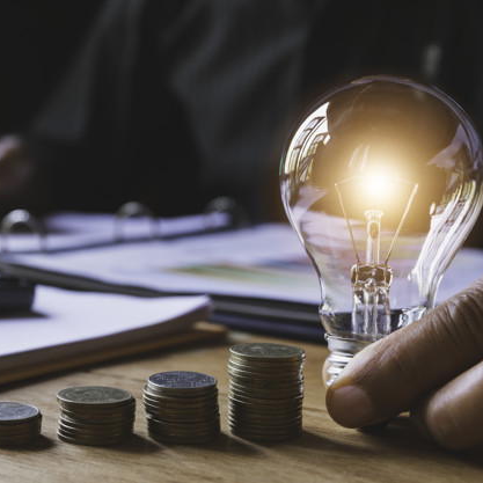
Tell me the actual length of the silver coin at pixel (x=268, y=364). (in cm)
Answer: 2.4
